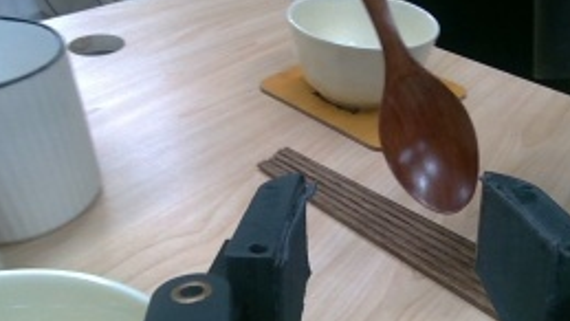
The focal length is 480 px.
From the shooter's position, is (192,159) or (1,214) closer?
(1,214)

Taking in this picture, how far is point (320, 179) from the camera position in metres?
0.32

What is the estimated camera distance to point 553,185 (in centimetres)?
32.4

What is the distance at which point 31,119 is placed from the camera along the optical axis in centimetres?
24.2

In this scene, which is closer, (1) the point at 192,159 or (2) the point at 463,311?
(2) the point at 463,311

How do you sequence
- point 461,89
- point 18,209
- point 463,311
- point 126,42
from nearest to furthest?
point 463,311
point 18,209
point 461,89
point 126,42

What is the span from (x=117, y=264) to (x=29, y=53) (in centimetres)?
12.6

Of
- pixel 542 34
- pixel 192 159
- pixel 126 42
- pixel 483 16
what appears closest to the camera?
pixel 542 34

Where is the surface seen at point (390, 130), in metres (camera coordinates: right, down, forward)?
(0.048, -0.013, 0.214)

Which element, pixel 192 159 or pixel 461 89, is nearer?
pixel 192 159

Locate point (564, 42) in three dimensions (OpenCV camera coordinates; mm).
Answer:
(121, -51, 195)

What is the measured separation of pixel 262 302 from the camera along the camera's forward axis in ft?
0.24

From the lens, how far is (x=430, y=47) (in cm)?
35.9

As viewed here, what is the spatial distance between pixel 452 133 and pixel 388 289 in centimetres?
9.5

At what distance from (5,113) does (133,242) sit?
92 mm

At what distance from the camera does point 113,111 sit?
1.281 ft

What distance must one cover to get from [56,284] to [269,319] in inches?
3.96

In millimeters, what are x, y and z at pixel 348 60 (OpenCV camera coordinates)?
(47, -71, 342)

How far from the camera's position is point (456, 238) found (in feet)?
0.90

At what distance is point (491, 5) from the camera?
0.99 m

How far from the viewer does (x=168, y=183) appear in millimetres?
321

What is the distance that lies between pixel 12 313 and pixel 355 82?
265 mm

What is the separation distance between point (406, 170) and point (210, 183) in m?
0.15
